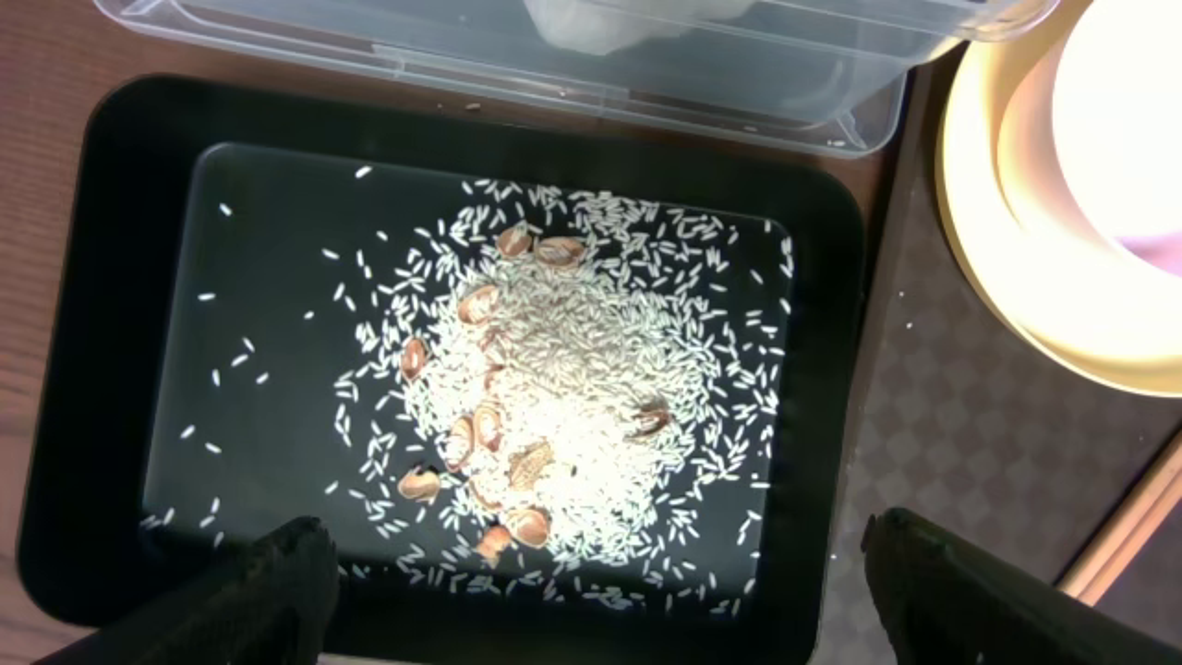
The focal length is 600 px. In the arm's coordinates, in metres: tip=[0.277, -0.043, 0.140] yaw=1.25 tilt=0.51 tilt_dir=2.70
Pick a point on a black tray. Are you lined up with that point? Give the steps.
Black tray: at (96, 569)
Where the gripper would land: (568, 437)
Gap right in the image ≈ -0.170 m
Gap up in the image ≈ -0.047 m
Image right, in the arm's axes = (cos(yaw), sin(yaw)) = (cos(1.25), sin(1.25)) = (0.315, 0.949)
Image up, in the arm's axes = (-sin(yaw), cos(yaw)) = (-0.949, 0.315)
Move = gap right × image right + gap up × image up = -0.170 × (0.315, 0.949) + (-0.047) × (-0.949, 0.315) = (-0.009, -0.176) m
New position = tip + move = (0.277, -0.043) + (-0.009, -0.176) = (0.268, -0.219) m
Length of the move = √((-0.009)² + (-0.176)²) = 0.176 m
Lined up (within 0.02 m)? 0.176 ≥ 0.02, so no
